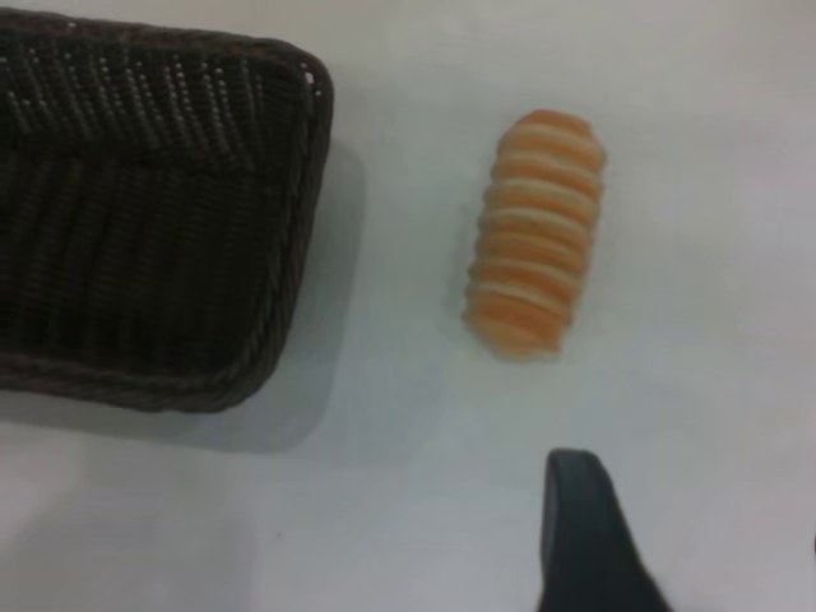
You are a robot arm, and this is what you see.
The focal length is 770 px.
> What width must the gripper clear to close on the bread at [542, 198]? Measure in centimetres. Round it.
Roughly 6 cm.
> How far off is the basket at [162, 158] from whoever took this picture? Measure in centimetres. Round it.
About 49 cm from the camera.
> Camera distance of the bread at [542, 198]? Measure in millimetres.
Somewhere near 419 mm.
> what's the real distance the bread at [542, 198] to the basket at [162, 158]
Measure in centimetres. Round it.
I'd say 24 cm.
